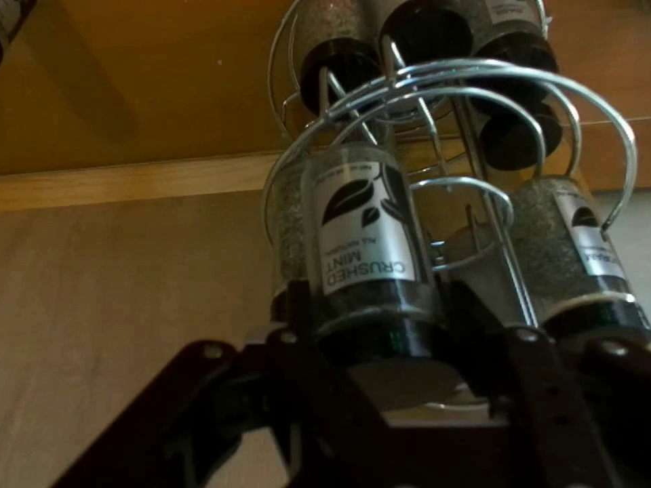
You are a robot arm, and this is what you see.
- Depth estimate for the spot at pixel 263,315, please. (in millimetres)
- 351 mm
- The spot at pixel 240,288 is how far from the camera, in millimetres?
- 365 mm
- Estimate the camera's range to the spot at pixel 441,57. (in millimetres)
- 245 mm
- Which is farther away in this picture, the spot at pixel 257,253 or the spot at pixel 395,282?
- The spot at pixel 257,253
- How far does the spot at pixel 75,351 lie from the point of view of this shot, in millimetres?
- 338 mm
